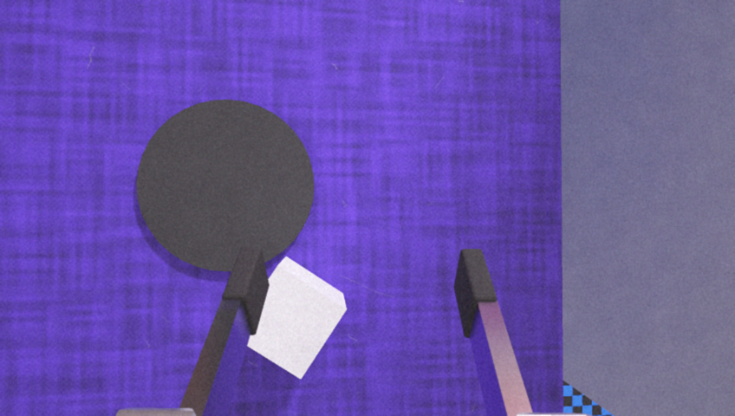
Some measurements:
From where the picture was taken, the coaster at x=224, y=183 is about 21.3 cm away.
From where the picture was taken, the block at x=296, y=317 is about 18.3 cm away.
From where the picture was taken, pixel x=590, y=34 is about 69.9 cm away.
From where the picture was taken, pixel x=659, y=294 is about 55.5 cm away.
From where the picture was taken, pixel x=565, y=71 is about 77.2 cm away.
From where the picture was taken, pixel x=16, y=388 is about 20.5 cm away.
